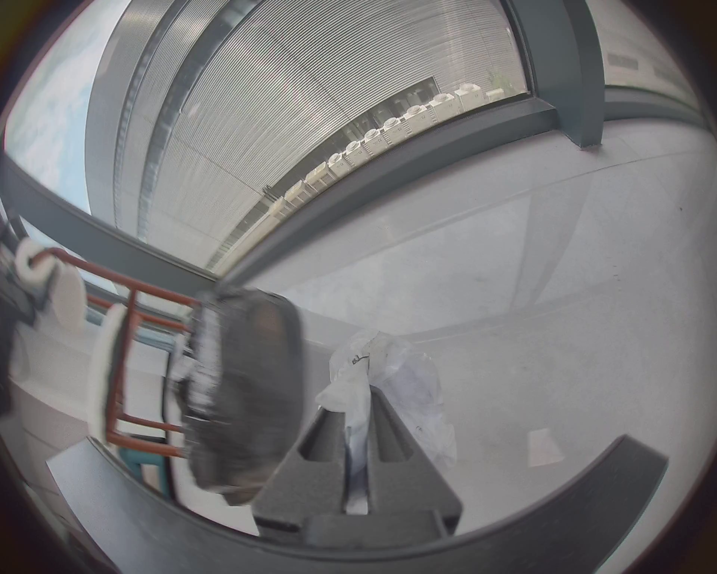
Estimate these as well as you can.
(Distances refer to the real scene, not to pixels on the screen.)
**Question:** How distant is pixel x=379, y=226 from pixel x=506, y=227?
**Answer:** About 24.8 cm apart.

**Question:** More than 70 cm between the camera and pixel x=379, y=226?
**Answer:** no

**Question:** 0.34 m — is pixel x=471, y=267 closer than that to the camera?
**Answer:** yes

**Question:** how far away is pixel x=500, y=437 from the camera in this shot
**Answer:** Approximately 15.9 cm.

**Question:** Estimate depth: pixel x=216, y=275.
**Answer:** Maybe 88.9 cm.

